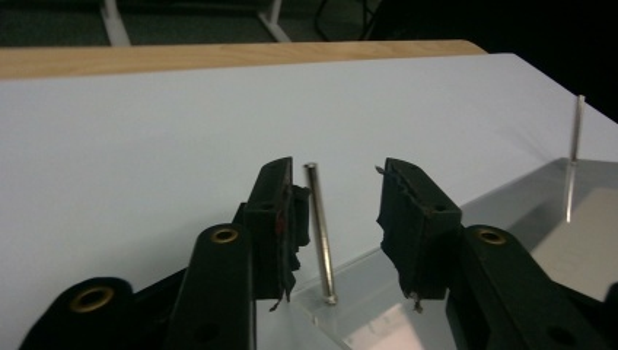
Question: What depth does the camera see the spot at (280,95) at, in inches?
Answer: 10

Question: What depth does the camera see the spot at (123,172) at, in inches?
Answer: 7

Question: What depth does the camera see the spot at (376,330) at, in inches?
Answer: 6

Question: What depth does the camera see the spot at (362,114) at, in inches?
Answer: 11

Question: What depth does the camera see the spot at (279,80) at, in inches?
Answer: 11

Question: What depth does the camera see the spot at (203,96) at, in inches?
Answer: 9

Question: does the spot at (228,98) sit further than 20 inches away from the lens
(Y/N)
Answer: N.

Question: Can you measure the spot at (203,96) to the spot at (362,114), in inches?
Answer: 5

